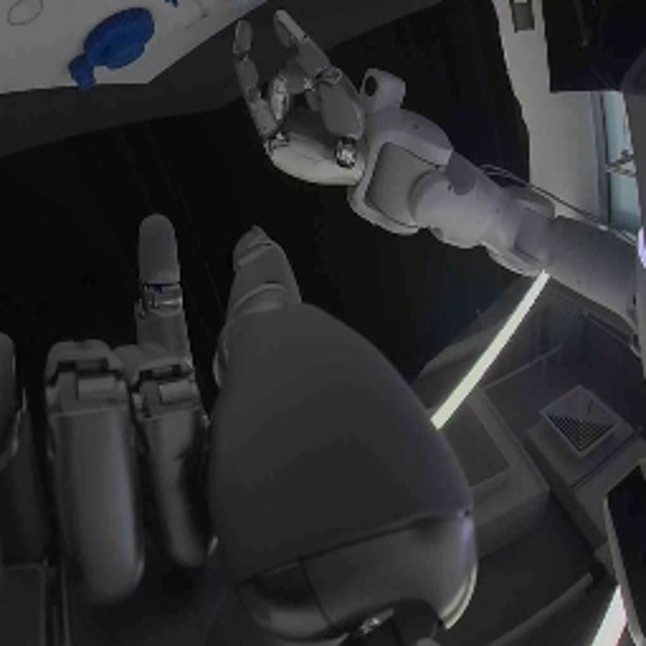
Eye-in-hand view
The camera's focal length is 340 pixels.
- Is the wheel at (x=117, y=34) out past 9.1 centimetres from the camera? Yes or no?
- yes
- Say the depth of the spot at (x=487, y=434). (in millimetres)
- The depth is 2441 millimetres.
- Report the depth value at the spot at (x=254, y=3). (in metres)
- 0.30 metres.
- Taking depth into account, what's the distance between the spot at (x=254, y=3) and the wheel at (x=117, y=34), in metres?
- approx 0.17 metres
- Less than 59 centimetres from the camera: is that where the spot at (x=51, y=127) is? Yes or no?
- yes
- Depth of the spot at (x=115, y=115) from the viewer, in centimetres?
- Its depth is about 40 centimetres.
